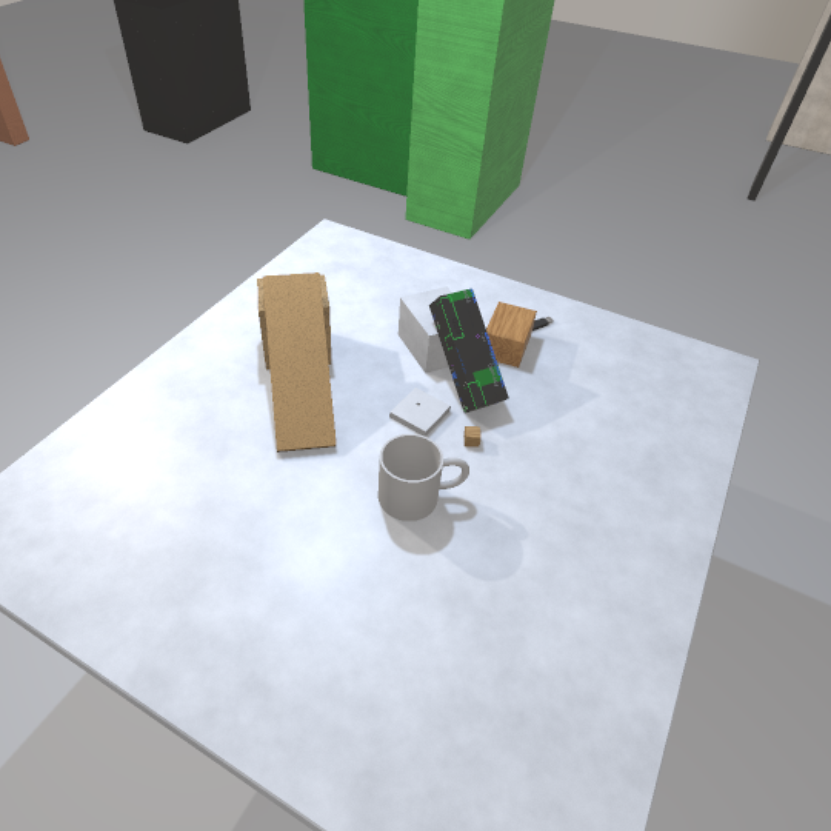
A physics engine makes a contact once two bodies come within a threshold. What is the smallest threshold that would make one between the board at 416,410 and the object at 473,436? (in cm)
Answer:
4.1 centimeters
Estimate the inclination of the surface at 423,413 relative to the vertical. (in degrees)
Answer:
89 degrees
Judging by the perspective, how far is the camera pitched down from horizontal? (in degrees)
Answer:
46 degrees
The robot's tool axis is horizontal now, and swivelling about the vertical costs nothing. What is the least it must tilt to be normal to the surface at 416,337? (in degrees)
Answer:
0 degrees
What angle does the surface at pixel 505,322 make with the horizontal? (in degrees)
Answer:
0 degrees
